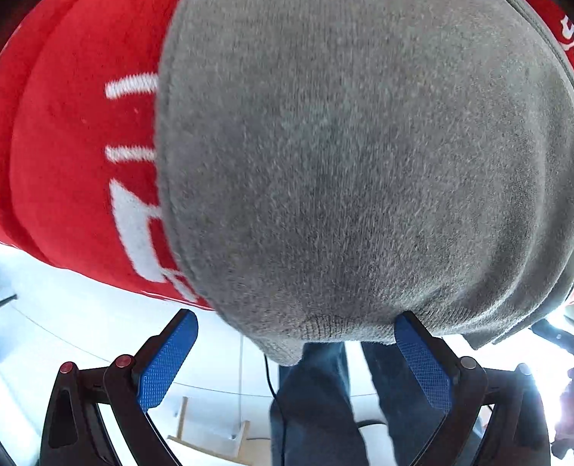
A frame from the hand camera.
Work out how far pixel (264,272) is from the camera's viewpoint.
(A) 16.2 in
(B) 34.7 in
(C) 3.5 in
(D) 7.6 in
C
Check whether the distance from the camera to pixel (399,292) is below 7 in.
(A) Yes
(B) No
A
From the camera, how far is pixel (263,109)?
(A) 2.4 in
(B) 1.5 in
A
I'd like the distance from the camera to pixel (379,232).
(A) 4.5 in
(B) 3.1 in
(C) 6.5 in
B
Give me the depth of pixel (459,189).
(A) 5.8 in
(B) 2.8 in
B
